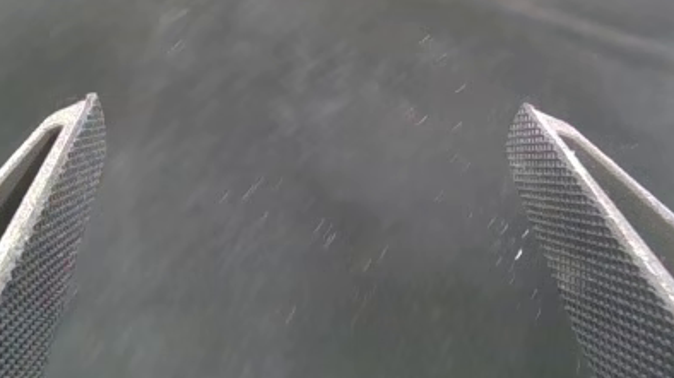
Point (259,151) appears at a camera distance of 28.8 centimetres.
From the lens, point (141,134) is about 27.4 centimetres away.
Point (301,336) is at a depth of 25.9 centimetres.
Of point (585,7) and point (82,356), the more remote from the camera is point (585,7).
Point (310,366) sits 25.5 centimetres from the camera.
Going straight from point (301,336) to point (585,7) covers 29.4 centimetres.
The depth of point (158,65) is 29.1 centimetres.
